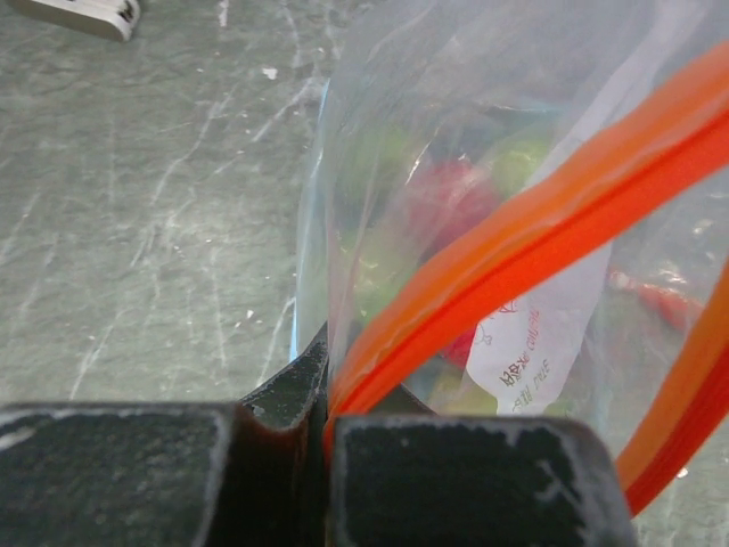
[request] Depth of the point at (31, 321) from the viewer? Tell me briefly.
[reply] Roughly 35.1 centimeters from the viewpoint.
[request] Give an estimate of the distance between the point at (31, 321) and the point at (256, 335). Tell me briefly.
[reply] About 17.8 centimeters.
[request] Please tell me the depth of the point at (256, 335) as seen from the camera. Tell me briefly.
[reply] Close to 36.5 centimeters.
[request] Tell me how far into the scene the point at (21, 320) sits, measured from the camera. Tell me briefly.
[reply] 35.1 centimeters from the camera.
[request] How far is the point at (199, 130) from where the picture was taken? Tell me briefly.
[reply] 39.2 centimeters from the camera.
